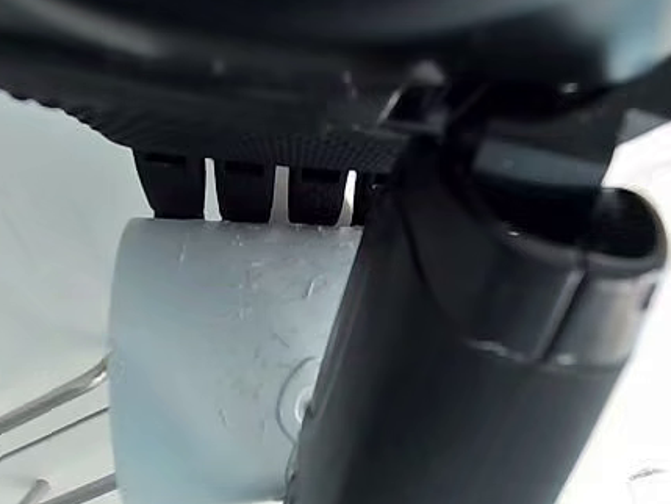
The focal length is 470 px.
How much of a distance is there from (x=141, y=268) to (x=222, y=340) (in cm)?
2.5

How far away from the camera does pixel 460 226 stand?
5.1 centimetres

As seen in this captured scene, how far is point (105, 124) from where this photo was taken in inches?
3.03

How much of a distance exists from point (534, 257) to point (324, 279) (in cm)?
6.2

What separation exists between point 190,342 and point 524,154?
2.90 inches

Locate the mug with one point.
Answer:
(211, 360)

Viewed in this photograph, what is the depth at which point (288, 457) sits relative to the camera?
0.094m

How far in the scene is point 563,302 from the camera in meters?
0.049

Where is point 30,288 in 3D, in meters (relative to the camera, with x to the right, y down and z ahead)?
(-0.145, 0.018, 0.222)

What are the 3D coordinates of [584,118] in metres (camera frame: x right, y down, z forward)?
(0.027, -0.015, 0.054)

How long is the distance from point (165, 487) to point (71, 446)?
0.206m

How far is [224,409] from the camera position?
3.74 inches

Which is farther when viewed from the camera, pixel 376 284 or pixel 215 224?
pixel 215 224

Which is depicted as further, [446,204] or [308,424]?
[308,424]

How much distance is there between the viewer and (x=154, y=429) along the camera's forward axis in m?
0.095

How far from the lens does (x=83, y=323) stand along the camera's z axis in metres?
0.226

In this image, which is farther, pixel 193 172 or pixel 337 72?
pixel 193 172

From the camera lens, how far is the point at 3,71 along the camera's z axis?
5.3cm
